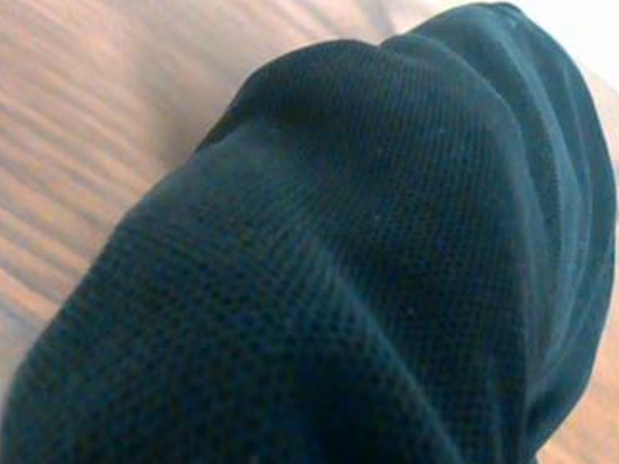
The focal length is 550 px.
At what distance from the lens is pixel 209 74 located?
0.888 ft

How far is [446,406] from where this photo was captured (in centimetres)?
6.9

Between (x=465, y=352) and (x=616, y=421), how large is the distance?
304 mm

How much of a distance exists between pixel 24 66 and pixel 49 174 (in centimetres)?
4.8

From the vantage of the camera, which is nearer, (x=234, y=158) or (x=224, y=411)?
(x=224, y=411)

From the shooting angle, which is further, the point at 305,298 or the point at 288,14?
the point at 288,14

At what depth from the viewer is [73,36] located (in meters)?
0.250

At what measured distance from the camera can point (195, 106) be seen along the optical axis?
0.862 feet

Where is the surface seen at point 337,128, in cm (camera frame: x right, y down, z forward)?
(0.5, -1.8, 9.3)

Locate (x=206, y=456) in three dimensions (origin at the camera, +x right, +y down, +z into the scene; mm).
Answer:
(-10, 22, 56)

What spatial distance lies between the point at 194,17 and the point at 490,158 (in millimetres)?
225

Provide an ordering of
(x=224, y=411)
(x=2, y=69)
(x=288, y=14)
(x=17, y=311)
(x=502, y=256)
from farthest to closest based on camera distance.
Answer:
(x=288, y=14) → (x=2, y=69) → (x=17, y=311) → (x=502, y=256) → (x=224, y=411)

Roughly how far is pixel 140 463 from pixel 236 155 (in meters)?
0.047

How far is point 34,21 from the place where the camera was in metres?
0.245

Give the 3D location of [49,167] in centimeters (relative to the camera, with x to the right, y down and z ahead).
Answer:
(-10.1, -2.6, 22.9)

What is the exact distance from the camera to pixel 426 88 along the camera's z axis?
98 mm

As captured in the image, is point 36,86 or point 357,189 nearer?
point 357,189

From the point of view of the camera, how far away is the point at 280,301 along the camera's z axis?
0.213ft

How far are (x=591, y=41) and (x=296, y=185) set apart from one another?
408 mm

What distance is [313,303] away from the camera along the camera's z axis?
66mm

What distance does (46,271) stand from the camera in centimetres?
21.8

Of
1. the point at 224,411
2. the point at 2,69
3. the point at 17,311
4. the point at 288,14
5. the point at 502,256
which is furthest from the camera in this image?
the point at 288,14
